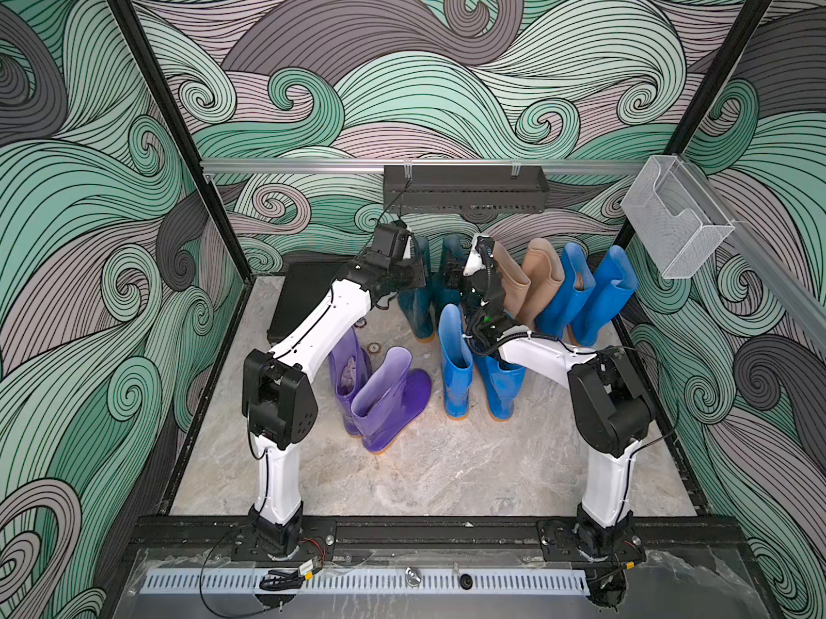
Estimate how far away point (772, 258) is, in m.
0.69
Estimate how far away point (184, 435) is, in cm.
93.7
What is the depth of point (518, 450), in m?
0.87
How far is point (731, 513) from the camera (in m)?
0.79
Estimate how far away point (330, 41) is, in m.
0.78
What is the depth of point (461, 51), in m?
0.79
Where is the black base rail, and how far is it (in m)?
(319, 536), 0.751 m
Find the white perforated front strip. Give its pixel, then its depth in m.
(310, 583), 0.712 m
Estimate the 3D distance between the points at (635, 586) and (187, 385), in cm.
107.2
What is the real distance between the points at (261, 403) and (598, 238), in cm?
109.3
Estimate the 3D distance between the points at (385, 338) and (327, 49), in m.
0.70
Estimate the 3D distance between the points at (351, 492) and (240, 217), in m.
0.82
